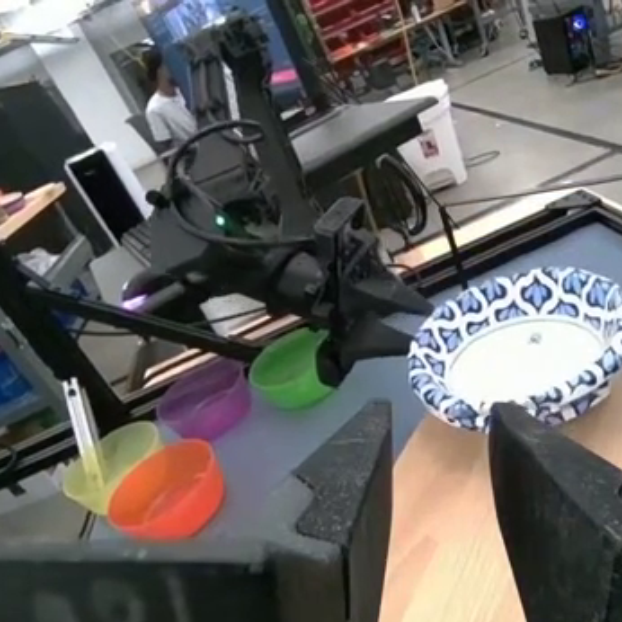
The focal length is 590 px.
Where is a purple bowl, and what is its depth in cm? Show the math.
Location: (204, 405)
Edge pixels: (166, 426), (245, 381)
Apparent span = √((245 - 166)² + (426 - 381)²) = 91 px
True span ≈ 11.6 cm
Depth = focal length × true span / apparent span = 590 × 11.6 / 91 = 75.2 cm
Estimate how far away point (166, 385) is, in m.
0.871
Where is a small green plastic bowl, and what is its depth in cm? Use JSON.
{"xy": [283, 371], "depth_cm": 77.2}
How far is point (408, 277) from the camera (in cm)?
90.3
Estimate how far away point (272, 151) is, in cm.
70.7
